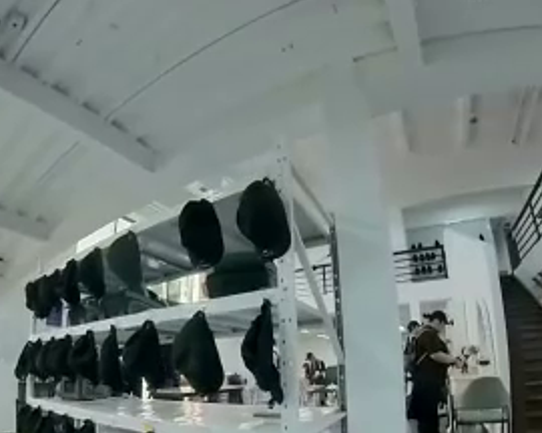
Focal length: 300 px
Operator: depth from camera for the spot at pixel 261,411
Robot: Somewhere near 0.990 metres.
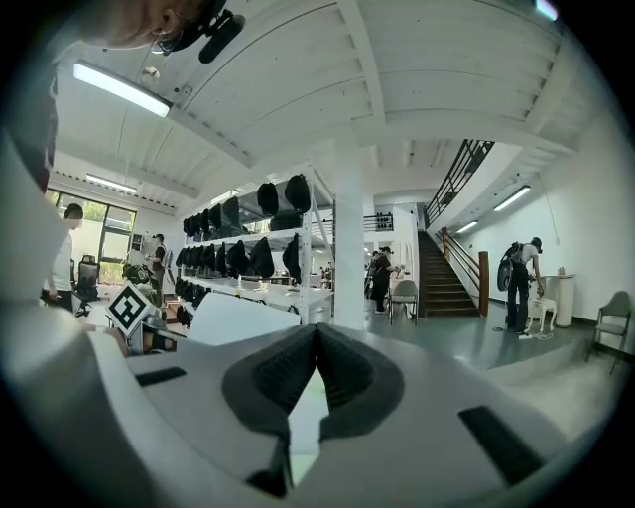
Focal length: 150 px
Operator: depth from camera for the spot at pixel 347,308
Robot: Somewhere near 1.153 metres.
